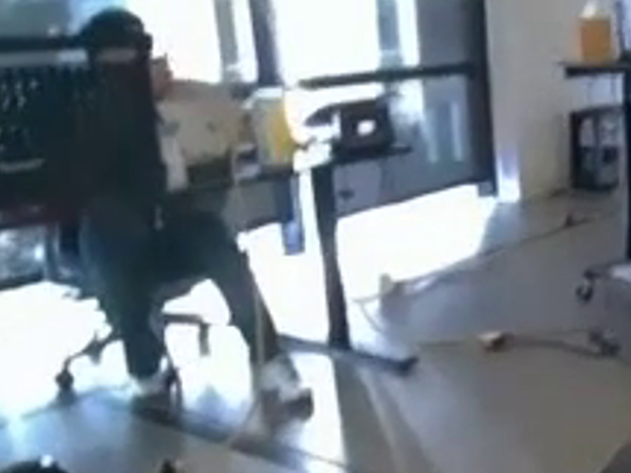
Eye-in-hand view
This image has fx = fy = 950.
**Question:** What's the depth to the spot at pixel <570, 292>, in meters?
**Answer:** About 4.08 m.

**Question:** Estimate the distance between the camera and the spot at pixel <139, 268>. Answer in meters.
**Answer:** About 3.41 m.

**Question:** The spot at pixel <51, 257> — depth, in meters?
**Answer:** About 3.74 m.

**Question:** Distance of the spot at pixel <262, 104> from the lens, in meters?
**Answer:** About 3.13 m.

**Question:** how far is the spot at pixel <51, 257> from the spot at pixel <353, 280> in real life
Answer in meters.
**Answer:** About 1.37 m.

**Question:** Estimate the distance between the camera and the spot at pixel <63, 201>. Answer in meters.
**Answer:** About 2.59 m.

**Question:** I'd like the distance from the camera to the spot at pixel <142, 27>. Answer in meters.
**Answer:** About 2.68 m.

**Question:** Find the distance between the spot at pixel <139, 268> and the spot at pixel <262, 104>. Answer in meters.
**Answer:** About 0.71 m.

